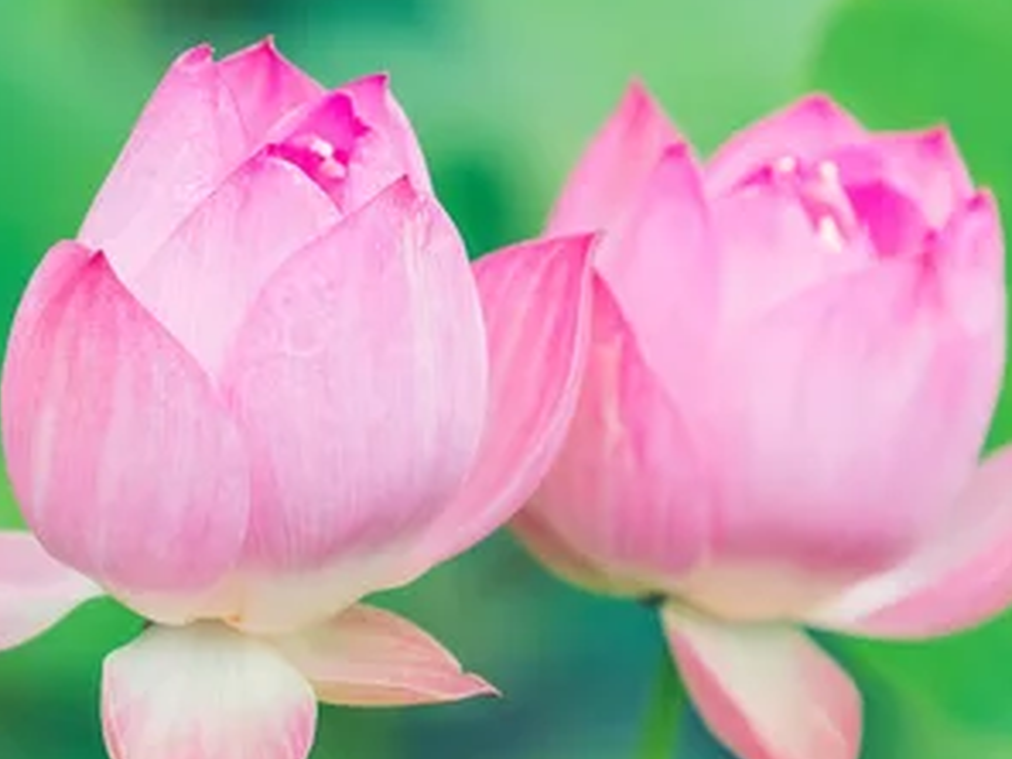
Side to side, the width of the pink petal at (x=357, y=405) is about five centimetres.
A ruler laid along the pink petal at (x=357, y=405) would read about nine centimetres.
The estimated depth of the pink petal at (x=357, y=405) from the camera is eighty-two centimetres.
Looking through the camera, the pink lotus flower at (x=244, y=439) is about eighty-two centimetres away.
